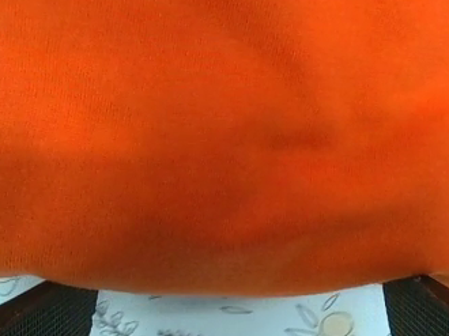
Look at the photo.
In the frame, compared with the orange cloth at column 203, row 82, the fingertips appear lower.
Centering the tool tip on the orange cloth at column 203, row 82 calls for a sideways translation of 8 millimetres to the left.
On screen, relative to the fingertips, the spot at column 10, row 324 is lower.
